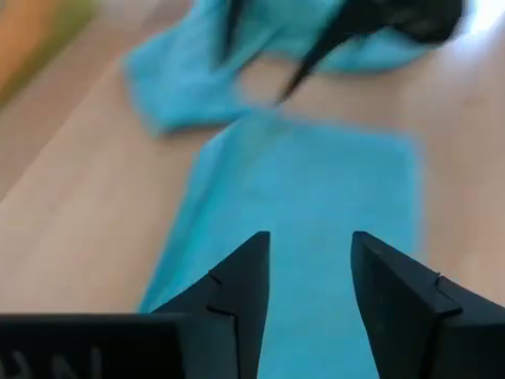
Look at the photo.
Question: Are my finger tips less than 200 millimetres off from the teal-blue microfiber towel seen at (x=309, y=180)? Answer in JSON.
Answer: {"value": true}

